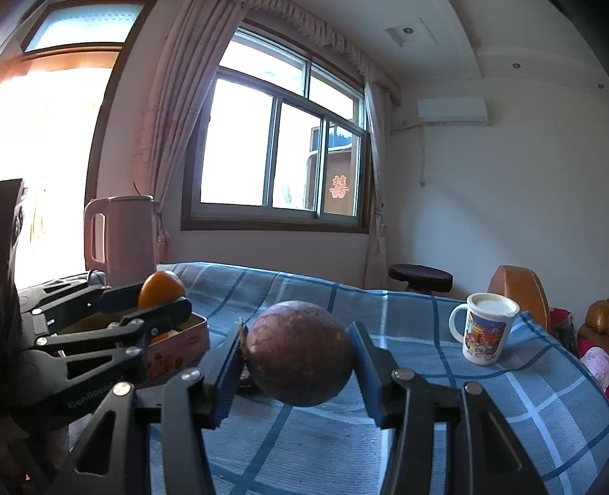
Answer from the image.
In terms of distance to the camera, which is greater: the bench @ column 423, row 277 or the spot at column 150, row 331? The bench @ column 423, row 277.
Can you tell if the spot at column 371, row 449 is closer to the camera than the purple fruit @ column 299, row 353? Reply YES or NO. NO.
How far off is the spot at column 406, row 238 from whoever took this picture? 2.51 meters.
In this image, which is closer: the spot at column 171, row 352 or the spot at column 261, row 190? The spot at column 171, row 352.
